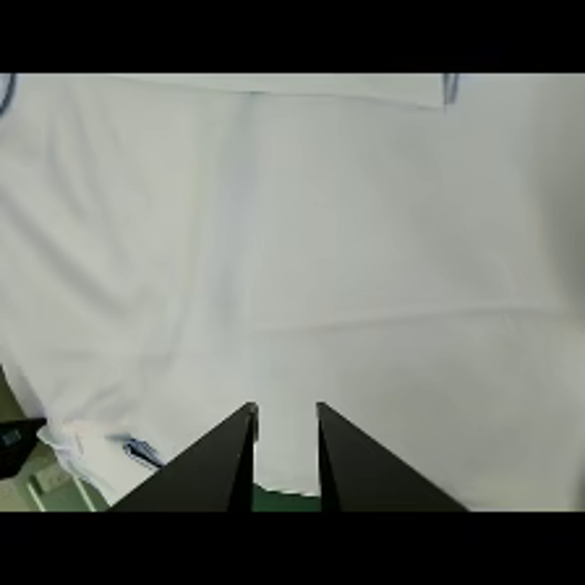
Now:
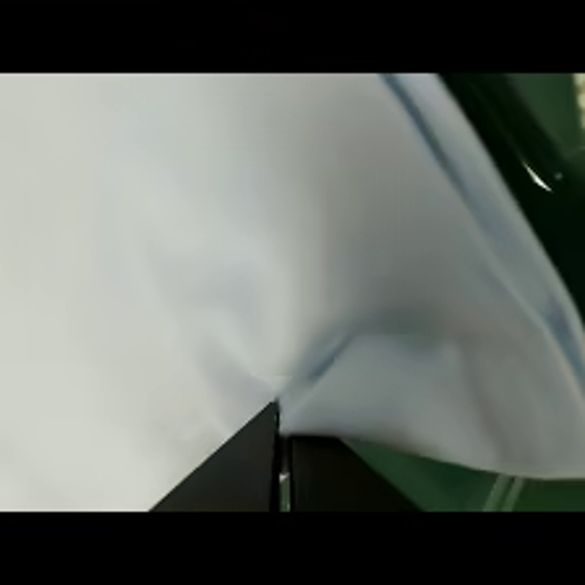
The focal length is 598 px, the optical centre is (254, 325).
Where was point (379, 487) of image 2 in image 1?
on the gripper
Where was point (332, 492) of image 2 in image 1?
on the gripper
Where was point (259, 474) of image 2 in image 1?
on the gripper
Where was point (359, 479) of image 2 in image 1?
on the gripper
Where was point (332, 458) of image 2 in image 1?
on the gripper
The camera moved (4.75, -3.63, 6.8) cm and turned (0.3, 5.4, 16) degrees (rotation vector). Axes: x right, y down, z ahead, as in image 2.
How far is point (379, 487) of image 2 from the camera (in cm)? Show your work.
Same point in image 1: it moves with the camera, so can't triangulate
Estimated depth ≈ 11.3 cm
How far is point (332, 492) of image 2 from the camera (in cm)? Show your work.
Same point in image 1: it moves with the camera, so can't triangulate
Estimated depth ≈ 11.1 cm
